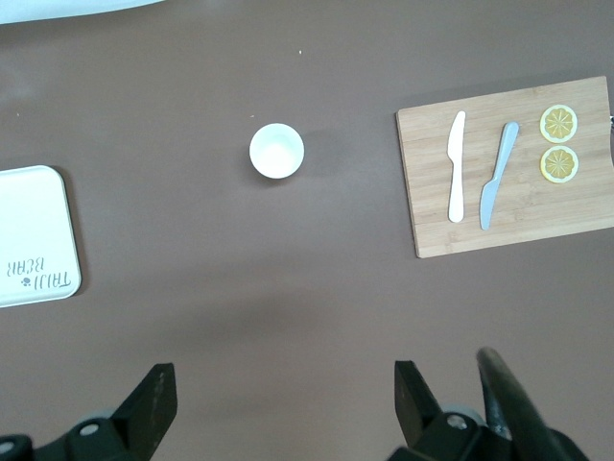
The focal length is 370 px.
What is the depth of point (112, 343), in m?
0.622
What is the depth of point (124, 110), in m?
0.600
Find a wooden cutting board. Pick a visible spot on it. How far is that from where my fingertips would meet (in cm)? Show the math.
Where the fingertips would meet: pixel (284, 367), depth ≈ 16.4 cm
Wooden cutting board: pixel (535, 208), depth ≈ 58.8 cm
Ahead = object depth − fingertip depth = 58.8 − 16.4 = 42.4 cm
Right of the fingertips ≈ 37.2 cm
Down from the fingertips ≈ -9.7 cm
Total distance = √(ahead² + right² + down²) = √(42.4² + 37.2² + (-9.7)²) = 57.2 cm
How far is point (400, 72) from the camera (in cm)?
59.1
